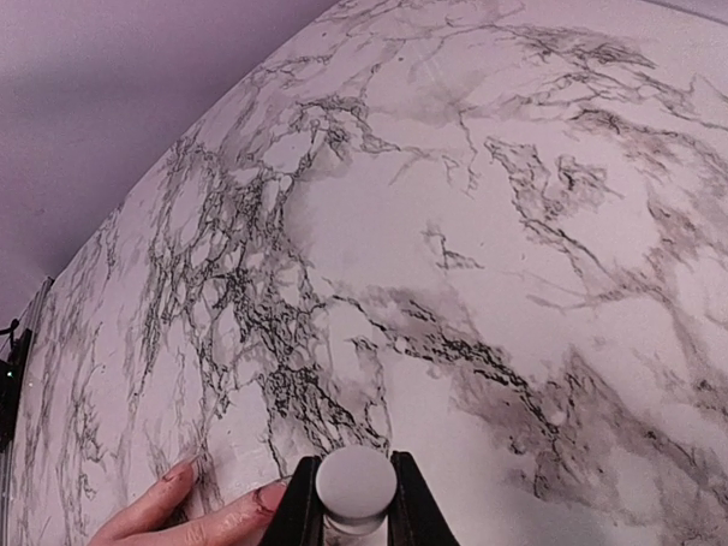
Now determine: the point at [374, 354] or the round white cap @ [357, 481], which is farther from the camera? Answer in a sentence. The point at [374, 354] lies farther out.
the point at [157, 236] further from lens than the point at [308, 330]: Yep
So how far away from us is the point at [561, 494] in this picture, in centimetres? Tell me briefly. 10.1 cm or so.
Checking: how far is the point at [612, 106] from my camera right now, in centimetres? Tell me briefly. Maybe 16.0 cm.
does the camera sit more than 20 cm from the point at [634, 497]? Nope
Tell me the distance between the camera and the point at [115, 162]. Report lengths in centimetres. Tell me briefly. 51.9 cm or so.
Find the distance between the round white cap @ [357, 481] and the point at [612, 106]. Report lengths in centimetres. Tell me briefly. Looks like 18.7 cm.
